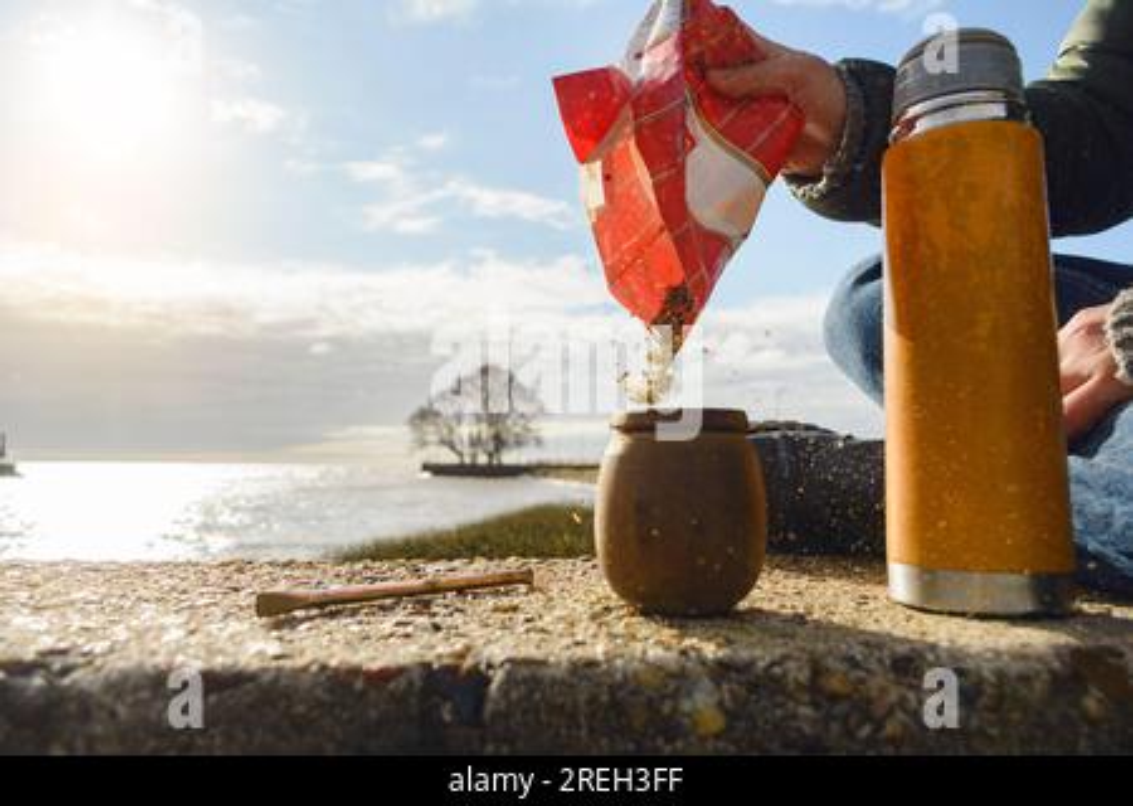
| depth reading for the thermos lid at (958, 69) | 63.8 cm |
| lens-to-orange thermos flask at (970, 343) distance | 62.3 cm |
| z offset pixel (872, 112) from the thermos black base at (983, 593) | 13.9 cm |
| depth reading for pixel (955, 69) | 63.8 cm |
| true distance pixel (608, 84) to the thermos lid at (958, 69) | 17.9 cm |
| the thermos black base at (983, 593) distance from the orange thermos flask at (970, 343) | 12.0 cm |
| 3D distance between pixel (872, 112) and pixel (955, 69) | 12.2 cm |
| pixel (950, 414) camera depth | 62.3 cm |
